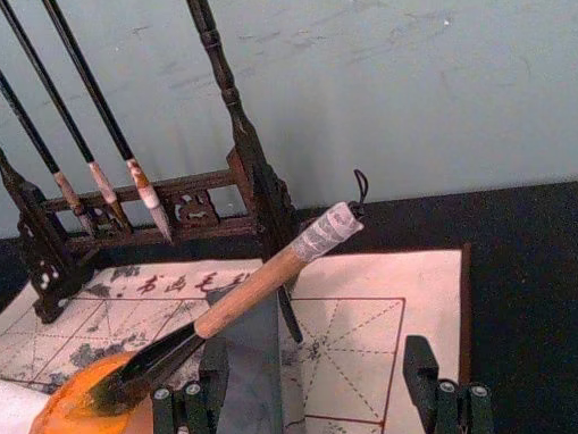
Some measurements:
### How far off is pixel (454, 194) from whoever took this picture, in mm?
approximately 419 mm

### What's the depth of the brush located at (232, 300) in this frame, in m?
approximately 0.229 m

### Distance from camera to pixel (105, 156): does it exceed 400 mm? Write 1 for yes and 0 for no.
1

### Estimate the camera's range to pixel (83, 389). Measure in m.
approximately 0.321 m

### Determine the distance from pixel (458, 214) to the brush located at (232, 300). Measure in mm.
approximately 245 mm

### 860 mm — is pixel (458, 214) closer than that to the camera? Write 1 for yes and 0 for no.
1

